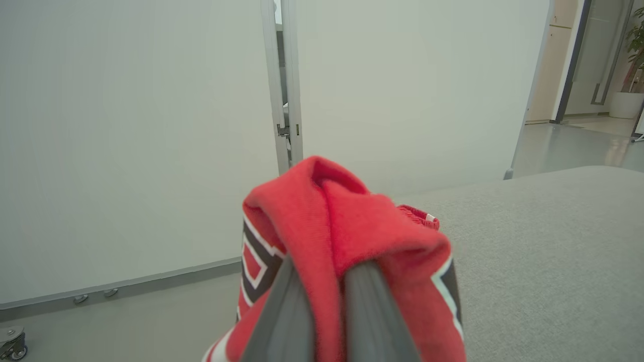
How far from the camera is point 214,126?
0.632 meters

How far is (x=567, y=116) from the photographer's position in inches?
119.56

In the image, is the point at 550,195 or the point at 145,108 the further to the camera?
the point at 145,108

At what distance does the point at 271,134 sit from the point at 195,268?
47.3 centimetres

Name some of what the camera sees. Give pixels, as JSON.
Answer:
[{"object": "jersey", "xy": [342, 241]}]

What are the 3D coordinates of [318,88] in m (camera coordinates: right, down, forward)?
(-0.009, -0.254, 0.678)

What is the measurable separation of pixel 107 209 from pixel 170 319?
0.337 m

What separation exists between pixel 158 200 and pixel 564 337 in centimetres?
80.0

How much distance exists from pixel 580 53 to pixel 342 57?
3.876m

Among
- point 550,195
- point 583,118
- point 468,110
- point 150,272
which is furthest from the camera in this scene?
point 583,118

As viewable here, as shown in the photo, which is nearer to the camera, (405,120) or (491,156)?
(405,120)

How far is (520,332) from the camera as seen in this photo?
230 millimetres

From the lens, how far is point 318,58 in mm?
651

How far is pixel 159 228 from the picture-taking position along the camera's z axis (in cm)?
67.6

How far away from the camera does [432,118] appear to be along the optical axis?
32.06 inches

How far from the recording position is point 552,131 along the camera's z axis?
2712 mm

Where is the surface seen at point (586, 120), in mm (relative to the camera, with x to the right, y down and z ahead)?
(3449, -784, 3056)

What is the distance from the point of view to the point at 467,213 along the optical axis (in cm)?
44.3
